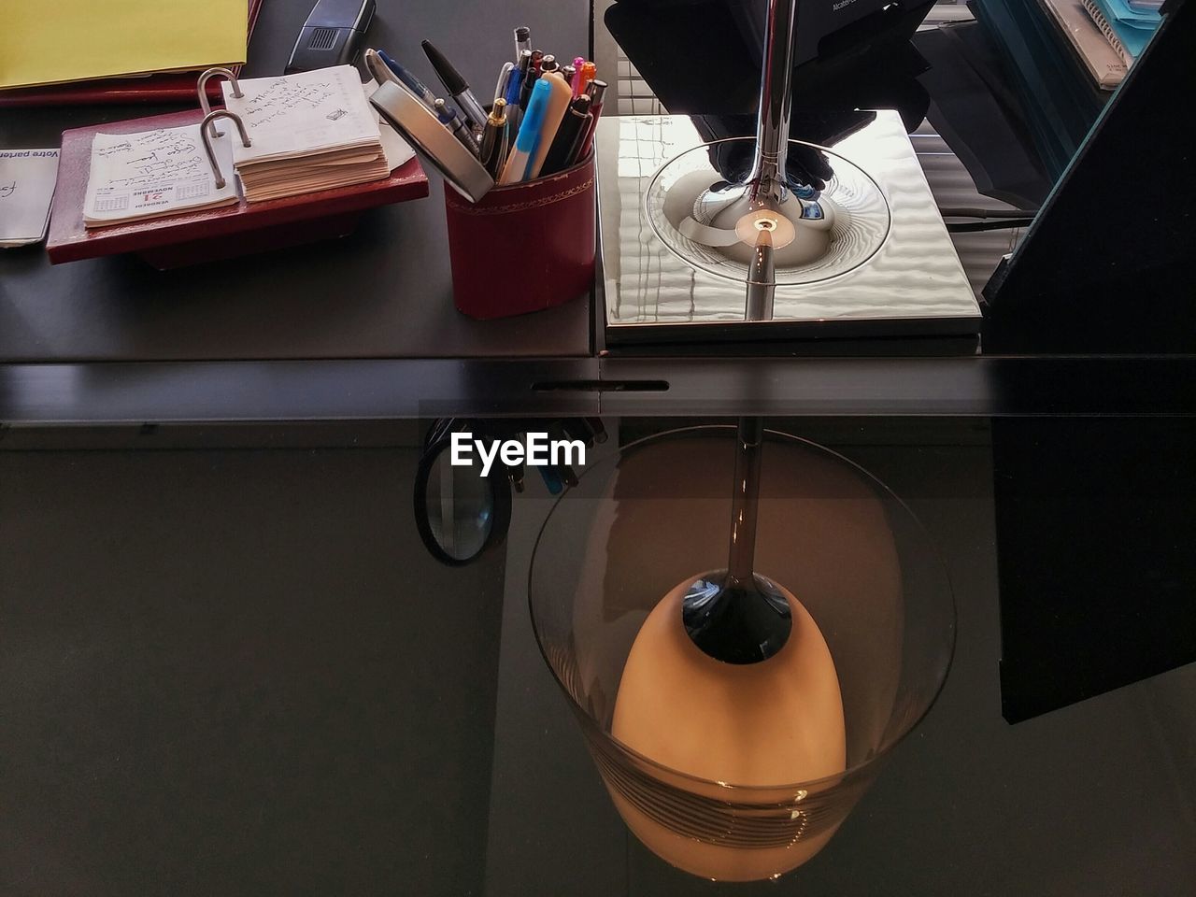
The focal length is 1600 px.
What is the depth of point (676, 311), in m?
0.948
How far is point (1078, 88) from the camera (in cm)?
110.5
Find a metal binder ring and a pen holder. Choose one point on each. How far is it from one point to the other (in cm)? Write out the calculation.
Metal binder ring: at (208, 139), depth: about 98.4 cm
Pen holder: at (523, 244), depth: about 91.8 cm
Gap across the image: about 20.9 cm
Depth gap = 98.4 - 91.8 = 6.6 cm
Distance = sqrt(gap across the image^2 + depth gap^2) = sqrt(20.9^2 + 6.6^2) = 21.9 cm
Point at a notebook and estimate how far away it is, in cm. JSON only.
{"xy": [306, 135], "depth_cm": 96.9}
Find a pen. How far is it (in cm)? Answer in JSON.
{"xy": [526, 135], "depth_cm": 87.6}
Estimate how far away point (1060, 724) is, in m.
0.870
